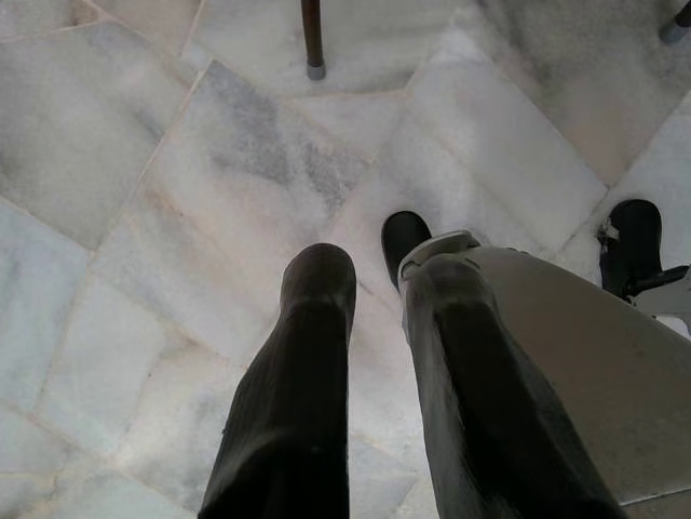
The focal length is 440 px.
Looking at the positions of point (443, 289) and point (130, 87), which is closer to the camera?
point (443, 289)

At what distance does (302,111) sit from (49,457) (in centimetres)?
65.9

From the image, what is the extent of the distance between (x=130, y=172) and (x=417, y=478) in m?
0.609

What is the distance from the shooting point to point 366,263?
613 millimetres

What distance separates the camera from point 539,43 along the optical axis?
0.573 m

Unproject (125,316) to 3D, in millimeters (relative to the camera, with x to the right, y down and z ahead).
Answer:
(-325, 93, 644)

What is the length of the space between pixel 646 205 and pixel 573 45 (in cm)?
23.1

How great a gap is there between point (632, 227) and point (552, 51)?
0.831 feet

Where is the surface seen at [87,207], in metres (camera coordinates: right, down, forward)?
(-0.371, -0.066, 0.629)

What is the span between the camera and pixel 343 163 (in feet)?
1.970

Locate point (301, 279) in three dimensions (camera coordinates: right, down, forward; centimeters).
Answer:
(-0.9, 0.5, 9.0)

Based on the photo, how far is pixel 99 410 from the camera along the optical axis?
2.182ft

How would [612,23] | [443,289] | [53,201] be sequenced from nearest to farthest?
1. [443,289]
2. [612,23]
3. [53,201]

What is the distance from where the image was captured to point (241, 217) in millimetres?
617

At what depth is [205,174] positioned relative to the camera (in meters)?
0.613

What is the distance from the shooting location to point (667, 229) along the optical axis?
23.08 inches

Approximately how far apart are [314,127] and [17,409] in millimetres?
626

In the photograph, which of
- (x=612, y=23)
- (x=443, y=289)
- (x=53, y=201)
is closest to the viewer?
(x=443, y=289)

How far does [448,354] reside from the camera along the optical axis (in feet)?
0.219

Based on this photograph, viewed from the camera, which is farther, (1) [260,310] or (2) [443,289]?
(1) [260,310]

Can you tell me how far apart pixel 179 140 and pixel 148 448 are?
18.33 inches

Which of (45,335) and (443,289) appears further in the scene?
(45,335)

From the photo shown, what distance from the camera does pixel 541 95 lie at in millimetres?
580
